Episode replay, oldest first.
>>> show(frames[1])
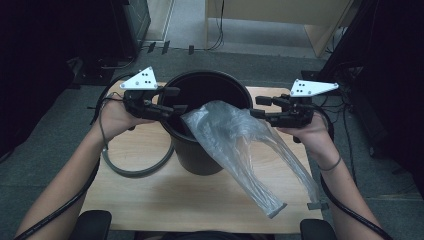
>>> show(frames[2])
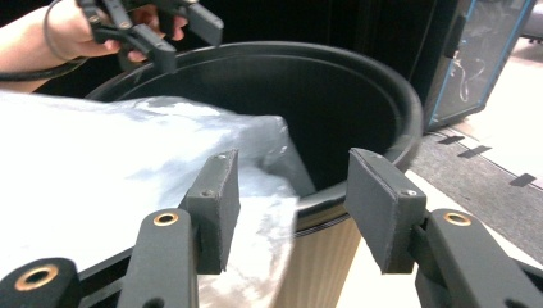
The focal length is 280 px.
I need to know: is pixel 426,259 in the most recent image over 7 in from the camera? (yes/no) No
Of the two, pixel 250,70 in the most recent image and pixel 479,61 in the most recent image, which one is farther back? Pixel 479,61 in the most recent image
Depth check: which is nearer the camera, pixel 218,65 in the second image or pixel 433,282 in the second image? Pixel 433,282 in the second image
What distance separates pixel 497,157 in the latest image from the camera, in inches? Roughly 60 in
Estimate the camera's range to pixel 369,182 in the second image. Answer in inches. Roughly 3 in
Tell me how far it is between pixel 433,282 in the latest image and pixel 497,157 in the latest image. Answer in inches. Roughly 75 in
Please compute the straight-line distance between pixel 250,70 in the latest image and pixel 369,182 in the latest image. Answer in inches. Roughly 10 in
